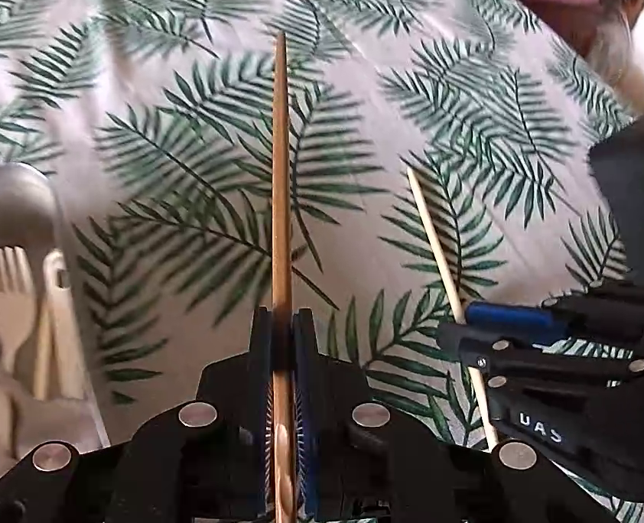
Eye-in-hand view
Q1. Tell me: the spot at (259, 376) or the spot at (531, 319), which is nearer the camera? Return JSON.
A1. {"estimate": "spot at (259, 376)"}

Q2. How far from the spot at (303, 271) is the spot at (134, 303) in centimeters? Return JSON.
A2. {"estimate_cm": 8.7}

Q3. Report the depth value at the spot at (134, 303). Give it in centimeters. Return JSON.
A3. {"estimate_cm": 21.6}

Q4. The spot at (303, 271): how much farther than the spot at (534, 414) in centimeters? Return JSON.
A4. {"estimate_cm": 10.1}

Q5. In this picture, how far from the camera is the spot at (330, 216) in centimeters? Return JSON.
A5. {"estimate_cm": 26.6}

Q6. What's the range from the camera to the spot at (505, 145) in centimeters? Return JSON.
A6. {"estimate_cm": 33.2}

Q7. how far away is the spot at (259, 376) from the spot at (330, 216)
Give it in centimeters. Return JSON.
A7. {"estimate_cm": 18.0}

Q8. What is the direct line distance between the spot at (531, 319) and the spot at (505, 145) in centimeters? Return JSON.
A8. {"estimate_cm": 17.6}

